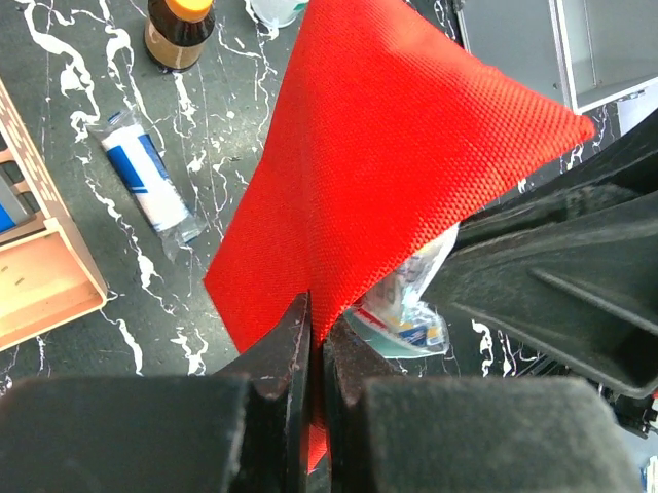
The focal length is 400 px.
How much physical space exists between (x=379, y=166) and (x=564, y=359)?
9.0cm

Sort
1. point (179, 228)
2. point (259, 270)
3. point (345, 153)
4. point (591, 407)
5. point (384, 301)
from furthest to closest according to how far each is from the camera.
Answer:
point (179, 228) → point (259, 270) → point (384, 301) → point (345, 153) → point (591, 407)

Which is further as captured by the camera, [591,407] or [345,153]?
[345,153]

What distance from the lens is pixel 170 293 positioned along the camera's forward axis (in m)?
0.35

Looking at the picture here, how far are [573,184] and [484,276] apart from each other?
0.04 meters

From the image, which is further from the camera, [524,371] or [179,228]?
[524,371]

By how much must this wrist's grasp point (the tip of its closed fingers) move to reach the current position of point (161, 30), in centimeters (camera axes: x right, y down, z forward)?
(-10.8, -16.9, 12.5)

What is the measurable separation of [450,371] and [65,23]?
1.738 ft

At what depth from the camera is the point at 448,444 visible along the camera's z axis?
0.03 meters

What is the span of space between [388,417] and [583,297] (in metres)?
0.12

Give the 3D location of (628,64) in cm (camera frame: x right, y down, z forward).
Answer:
(41.3, -24.9, 53.7)

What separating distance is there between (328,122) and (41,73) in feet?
0.95

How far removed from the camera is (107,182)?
0.32 meters

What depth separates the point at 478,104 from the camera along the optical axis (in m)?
0.10

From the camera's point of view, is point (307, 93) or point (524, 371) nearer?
point (307, 93)

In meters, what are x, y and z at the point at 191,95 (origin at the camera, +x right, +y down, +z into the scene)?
(-0.112, -0.133, 0.345)

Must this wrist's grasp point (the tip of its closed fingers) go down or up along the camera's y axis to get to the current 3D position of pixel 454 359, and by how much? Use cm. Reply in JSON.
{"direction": "down", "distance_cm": 12.3}

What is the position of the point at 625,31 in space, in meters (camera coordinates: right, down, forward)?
(0.402, -0.288, 0.527)

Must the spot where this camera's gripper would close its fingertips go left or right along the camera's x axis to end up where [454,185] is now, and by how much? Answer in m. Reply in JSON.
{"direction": "right", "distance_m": 0.033}

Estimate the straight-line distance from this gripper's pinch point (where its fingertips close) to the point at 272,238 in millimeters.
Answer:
29

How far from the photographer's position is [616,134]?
62.9 cm

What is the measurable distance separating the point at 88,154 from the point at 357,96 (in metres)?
0.28

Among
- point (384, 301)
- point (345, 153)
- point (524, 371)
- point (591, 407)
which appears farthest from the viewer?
point (524, 371)

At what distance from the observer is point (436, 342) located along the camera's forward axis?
0.13m

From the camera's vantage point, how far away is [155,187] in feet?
1.02

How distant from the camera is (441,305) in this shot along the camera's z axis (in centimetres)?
13.4

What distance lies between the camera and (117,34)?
0.32m
